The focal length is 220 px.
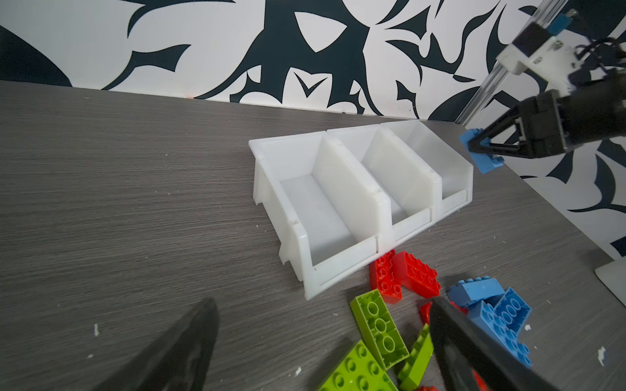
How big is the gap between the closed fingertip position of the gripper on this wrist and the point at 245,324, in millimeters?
162

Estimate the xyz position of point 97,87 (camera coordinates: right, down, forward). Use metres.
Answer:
(-0.422, -0.177, 0.413)

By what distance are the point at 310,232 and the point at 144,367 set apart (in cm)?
24.5

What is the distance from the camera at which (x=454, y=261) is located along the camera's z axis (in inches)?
13.67

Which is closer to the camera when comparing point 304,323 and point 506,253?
point 304,323

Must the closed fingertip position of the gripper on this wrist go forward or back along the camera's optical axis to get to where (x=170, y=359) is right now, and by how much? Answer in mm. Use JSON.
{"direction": "back", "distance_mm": 22}

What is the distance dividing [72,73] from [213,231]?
16.09 inches

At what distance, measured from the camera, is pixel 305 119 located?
50.2 cm

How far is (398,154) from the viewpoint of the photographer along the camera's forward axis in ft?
1.207

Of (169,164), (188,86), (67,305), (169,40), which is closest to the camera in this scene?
(67,305)

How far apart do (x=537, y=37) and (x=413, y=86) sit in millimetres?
398

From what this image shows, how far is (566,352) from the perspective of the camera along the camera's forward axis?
29.5cm

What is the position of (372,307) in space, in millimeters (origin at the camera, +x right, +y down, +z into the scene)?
(59, 125, 245)

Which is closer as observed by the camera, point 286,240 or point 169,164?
point 286,240

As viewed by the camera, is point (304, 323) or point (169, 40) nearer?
point (304, 323)

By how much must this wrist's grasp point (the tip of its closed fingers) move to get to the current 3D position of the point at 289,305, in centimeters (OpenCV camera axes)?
(-3.3, 7.0, 14.5)

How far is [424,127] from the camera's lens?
44.8 cm

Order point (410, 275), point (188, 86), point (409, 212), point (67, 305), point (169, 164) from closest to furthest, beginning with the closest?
point (67, 305) < point (410, 275) < point (169, 164) < point (409, 212) < point (188, 86)

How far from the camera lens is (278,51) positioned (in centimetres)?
46.7

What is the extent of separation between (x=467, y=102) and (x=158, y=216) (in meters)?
0.893

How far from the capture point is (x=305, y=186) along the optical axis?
36.0cm

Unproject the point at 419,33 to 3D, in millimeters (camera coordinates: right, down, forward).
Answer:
(243, -352, 536)

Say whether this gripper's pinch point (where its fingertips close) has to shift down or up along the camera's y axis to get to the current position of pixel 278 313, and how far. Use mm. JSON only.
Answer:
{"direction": "down", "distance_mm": 74}

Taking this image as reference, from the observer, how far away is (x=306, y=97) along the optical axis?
1.826 ft

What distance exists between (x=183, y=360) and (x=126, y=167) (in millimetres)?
317

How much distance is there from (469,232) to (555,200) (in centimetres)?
39.4

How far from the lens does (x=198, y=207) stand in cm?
28.7
